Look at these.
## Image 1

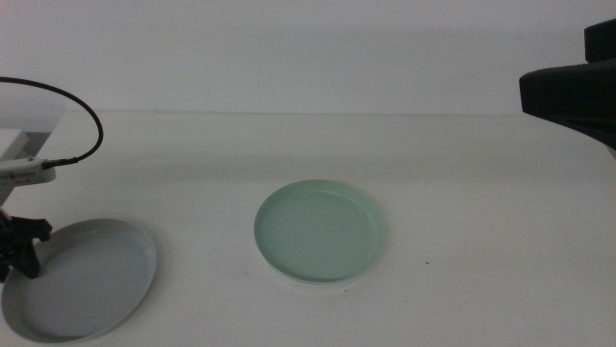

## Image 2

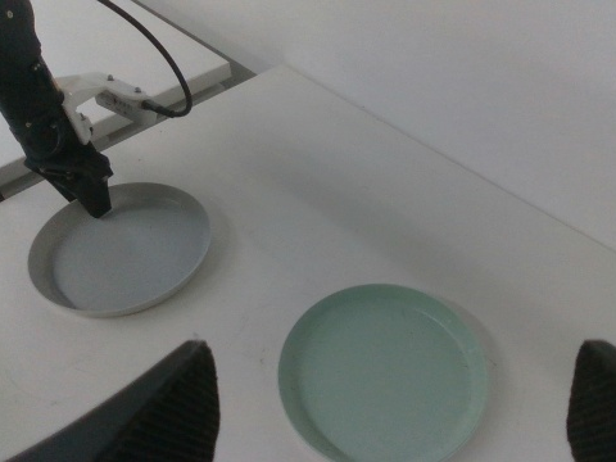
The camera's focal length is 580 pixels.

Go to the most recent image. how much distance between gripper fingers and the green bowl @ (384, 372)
0.425 m.

